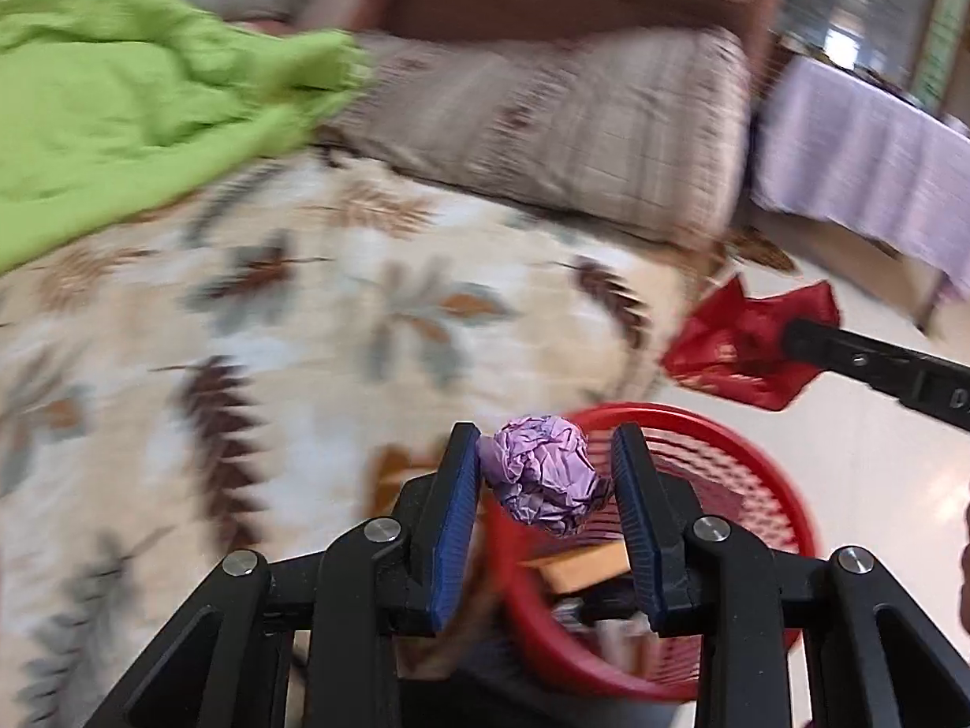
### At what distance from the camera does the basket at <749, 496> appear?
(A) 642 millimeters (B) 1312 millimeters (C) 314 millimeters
C

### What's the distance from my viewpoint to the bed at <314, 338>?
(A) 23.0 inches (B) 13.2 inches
B

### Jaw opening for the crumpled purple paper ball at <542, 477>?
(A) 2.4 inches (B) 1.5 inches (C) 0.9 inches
C

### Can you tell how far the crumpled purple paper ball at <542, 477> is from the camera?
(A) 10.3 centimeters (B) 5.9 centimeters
A

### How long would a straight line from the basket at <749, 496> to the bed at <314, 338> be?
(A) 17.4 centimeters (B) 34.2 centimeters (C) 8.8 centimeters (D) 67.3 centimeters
B

